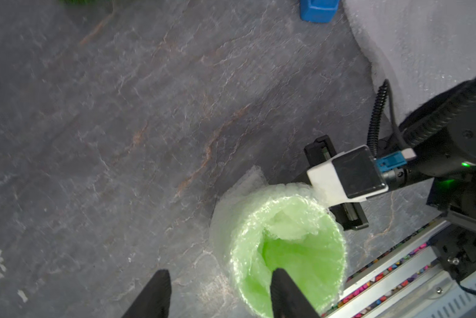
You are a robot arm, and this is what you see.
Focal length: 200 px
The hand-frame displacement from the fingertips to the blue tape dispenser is 16 centimetres right, 16 centimetres up and 32 centimetres forward.
